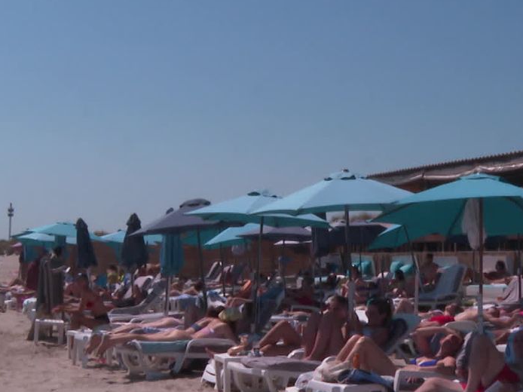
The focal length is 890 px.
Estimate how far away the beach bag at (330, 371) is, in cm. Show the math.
Opposite edges: (315, 369), (350, 369)
Real size ≈ 25.5 cm
Apparent size = 350 - 315 = 35 px
Distance from the camera = focal length * real size / apparent size = 890 * 25.5 / 35 = 648.4 cm
